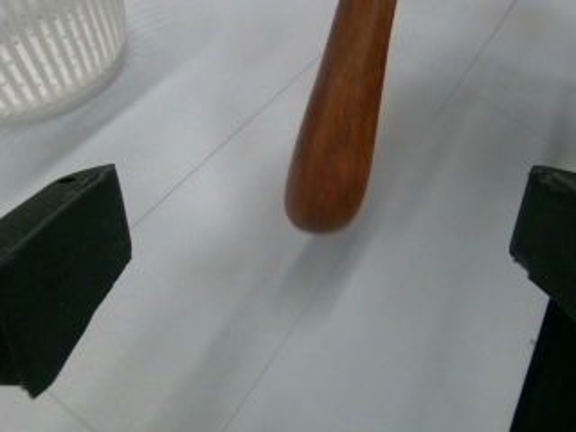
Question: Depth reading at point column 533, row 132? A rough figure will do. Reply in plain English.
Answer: Looks like 11 inches.

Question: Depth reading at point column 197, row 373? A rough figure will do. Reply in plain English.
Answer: Looks like 7 inches.

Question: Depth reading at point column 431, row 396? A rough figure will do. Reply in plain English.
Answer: Looks like 7 inches.

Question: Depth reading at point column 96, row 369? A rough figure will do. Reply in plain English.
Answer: Looks like 6 inches.

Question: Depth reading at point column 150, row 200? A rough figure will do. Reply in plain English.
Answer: Looks like 8 inches.

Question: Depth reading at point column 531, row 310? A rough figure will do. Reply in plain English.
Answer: Looks like 8 inches.

